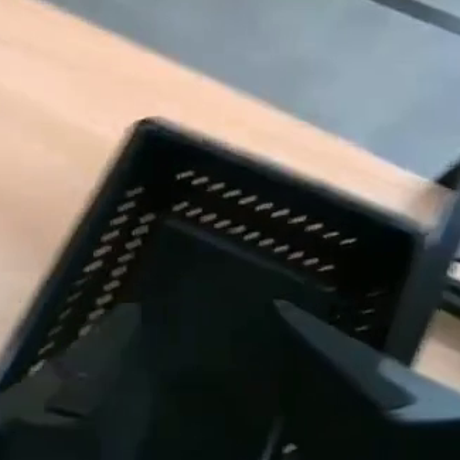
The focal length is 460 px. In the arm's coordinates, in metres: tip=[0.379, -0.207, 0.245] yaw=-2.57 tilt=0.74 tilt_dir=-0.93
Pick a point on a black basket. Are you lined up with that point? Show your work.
Black basket: pixel (272, 255)
Where the gripper would land if it went straight down: (206, 370)
Error right in the image: about 0.030 m
Error up in the image: about 0.048 m
Image right, in the arm's axes = (cos(yaw), sin(yaw)) = (cos(-2.57), sin(-2.57)) = (-0.841, -0.541)
Image up, in the arm's axes = (-sin(yaw), cos(yaw)) = (0.541, -0.841)
Move = error right * image right + error up * image up = 0.030 * (-0.841, -0.541) + 0.048 * (0.541, -0.841) = (0.001, -0.057) m
Goal = tip + move = (0.379, -0.207) + (0.001, -0.057) = (0.380, -0.264) m
Length of the move = sqrt(0.001^2 + (-0.057)^2) = 0.057 m
Lined up (within 0.02 m)? 0.057 >= 0.02, so no
